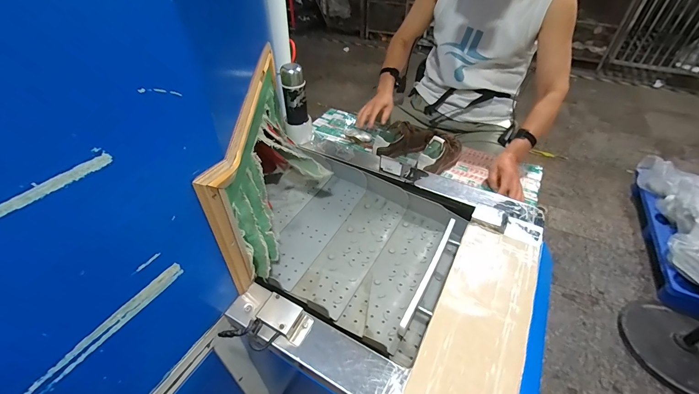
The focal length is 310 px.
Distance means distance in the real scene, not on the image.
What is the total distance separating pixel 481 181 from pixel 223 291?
2.584 feet

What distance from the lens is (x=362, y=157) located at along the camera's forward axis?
0.925 m

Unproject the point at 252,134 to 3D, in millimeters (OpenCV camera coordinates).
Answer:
(-192, -123, 619)

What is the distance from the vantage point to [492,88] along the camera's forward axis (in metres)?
1.090

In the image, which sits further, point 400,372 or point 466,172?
point 466,172

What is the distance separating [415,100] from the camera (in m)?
1.226

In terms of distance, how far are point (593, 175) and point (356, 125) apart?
1.809 meters

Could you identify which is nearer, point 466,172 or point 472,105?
point 466,172

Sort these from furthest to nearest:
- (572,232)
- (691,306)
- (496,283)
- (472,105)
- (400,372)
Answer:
(572,232) → (691,306) → (472,105) → (496,283) → (400,372)

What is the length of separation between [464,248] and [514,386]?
0.886ft

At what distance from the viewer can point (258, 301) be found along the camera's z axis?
0.597 m

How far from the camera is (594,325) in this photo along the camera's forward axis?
4.292ft

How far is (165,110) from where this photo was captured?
13.99 inches

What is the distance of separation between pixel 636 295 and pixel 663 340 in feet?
0.739

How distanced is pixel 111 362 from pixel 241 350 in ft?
1.073

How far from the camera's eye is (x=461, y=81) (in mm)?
1060

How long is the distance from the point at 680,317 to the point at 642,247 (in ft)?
1.350

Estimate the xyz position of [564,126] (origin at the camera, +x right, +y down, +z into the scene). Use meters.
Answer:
(1.595, -0.525, 2.330)

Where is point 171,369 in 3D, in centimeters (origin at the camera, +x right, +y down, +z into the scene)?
(-28.9, 28.0, 51.0)

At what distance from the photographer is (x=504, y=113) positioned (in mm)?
1141

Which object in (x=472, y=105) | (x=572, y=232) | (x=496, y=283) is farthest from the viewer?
(x=572, y=232)

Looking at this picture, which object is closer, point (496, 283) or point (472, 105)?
point (496, 283)

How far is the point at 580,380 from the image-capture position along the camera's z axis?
1.169 metres
